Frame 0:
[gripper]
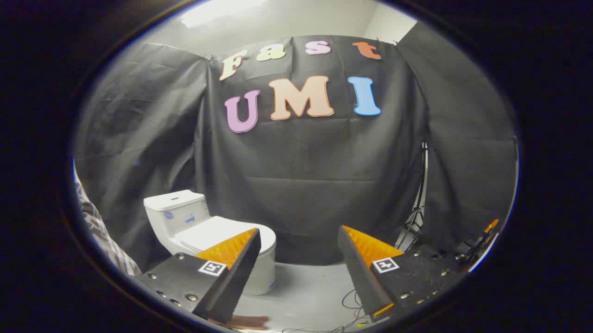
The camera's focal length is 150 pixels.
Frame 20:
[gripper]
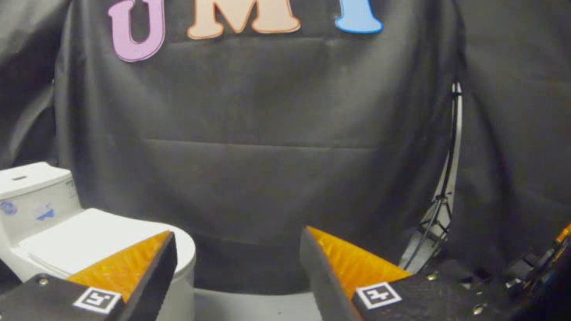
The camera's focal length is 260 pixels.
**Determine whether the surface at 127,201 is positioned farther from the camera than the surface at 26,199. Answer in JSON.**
{"value": true}

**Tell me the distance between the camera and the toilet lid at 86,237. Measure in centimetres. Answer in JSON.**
{"value_cm": 53.2}

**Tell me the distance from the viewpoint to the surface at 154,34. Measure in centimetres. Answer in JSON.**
{"value_cm": 70.2}

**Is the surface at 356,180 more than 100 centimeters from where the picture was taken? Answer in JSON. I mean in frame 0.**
{"value": false}

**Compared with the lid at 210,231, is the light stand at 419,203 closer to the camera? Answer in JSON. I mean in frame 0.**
{"value": false}

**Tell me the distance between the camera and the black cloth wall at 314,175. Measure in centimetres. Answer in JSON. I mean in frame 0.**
{"value_cm": 82.4}

